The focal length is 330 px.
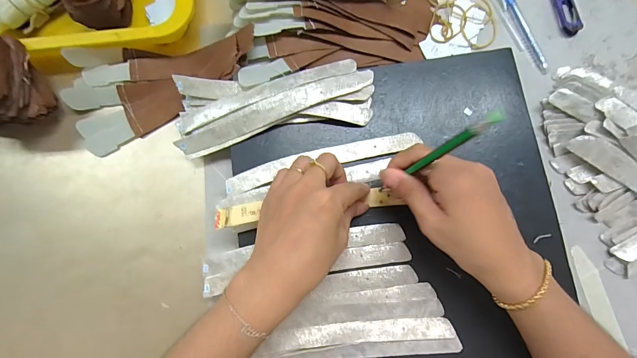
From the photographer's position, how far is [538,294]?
235mm

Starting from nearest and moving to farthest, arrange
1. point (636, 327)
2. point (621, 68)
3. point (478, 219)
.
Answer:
point (478, 219) < point (636, 327) < point (621, 68)

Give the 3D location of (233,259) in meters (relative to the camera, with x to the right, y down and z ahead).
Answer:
(-0.082, 0.078, 0.321)

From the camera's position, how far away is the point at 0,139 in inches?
14.66

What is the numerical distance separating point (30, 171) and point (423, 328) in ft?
1.448

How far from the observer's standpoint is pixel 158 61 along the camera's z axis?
14.56 inches

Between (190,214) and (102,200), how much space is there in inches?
3.82

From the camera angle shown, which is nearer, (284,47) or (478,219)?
(478,219)

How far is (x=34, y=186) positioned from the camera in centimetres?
36.4

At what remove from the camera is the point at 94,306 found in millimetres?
343

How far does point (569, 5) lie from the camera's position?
35.9 centimetres

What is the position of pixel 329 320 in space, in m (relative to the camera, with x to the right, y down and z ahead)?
(0.011, 0.131, 0.306)

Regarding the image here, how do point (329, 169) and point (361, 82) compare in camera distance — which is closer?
point (329, 169)

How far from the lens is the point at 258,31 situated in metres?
0.333

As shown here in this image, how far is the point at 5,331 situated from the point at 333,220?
0.358 metres

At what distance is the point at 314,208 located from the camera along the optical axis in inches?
9.50

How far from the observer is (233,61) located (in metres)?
0.339

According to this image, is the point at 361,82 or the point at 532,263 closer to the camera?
the point at 532,263

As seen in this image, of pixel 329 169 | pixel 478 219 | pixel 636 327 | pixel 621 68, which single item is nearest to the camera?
pixel 478 219

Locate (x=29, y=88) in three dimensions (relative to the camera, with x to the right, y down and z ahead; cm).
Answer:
(-29.5, -9.2, 34.1)

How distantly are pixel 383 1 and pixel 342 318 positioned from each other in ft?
1.062

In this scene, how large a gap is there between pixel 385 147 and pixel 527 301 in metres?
0.172

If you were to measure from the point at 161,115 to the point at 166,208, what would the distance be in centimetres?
10.2
